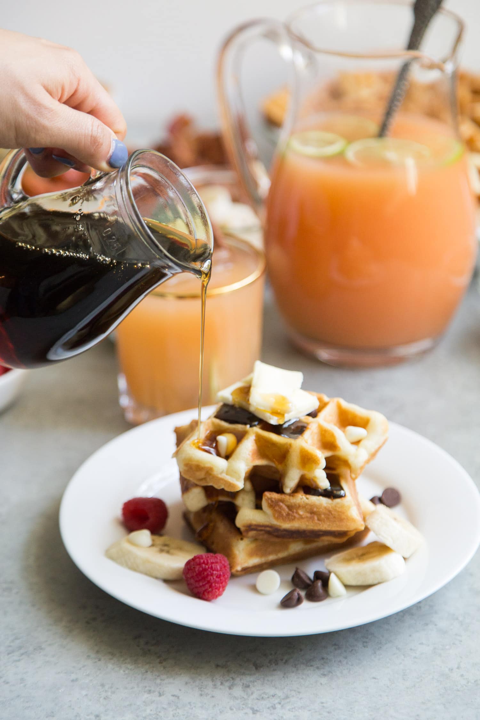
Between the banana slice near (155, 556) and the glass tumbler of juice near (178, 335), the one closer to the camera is the banana slice.
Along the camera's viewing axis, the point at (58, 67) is 0.518m out.
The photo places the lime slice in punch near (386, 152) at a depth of 0.674m.
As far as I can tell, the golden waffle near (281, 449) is 0.545m from the camera.
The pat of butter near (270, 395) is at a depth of 0.558m.
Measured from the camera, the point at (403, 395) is 0.720m away.
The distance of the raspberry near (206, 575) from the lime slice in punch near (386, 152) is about 0.279m.
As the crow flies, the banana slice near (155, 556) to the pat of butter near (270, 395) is 0.093m.
